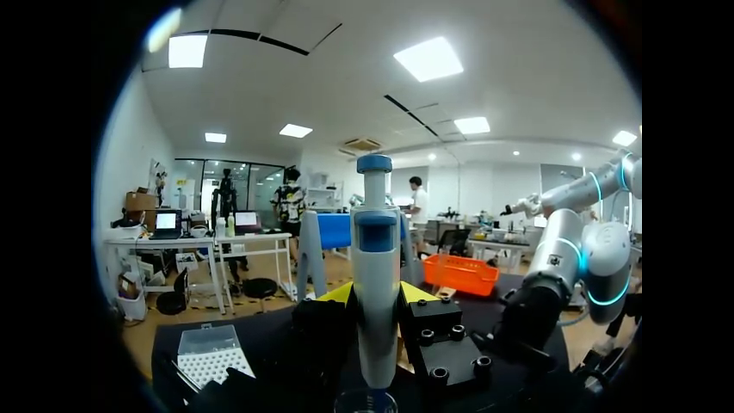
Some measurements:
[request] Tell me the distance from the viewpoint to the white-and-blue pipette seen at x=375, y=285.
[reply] roughly 0.10 m
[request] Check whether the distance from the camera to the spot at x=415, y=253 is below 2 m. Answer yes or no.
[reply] no
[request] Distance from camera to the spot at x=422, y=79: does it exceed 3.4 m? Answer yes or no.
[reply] no
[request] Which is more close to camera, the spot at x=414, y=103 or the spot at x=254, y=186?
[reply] the spot at x=414, y=103
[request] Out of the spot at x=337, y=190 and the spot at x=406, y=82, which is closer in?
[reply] the spot at x=406, y=82
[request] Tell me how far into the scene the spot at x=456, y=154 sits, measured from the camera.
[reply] roughly 4.35 m
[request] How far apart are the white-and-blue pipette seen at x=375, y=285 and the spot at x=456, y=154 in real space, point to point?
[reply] roughly 5.04 m
